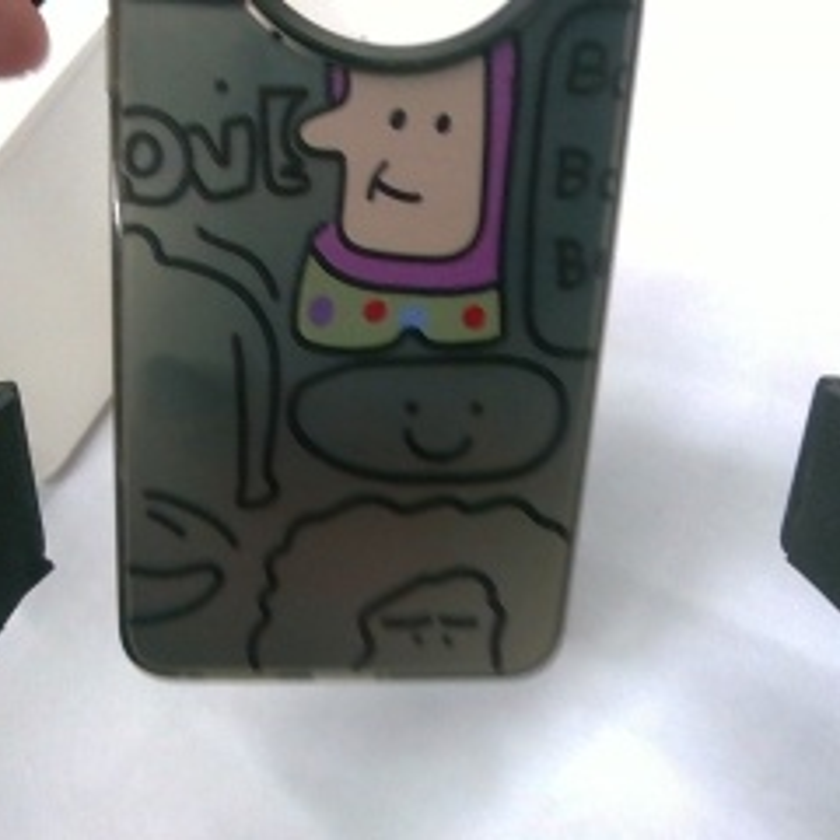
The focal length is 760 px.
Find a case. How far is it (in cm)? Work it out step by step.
Pixel: (369, 435)
Endpoints: (117, 337), (600, 337)
Apparent span = 600 - 117 = 483 px
True span ≈ 7.6 cm
Distance = focal length · true span / apparent span = 760 · 7.6 / 483 = 12.0 cm
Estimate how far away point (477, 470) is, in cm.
12.5
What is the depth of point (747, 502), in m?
0.15
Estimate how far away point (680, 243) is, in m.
0.20
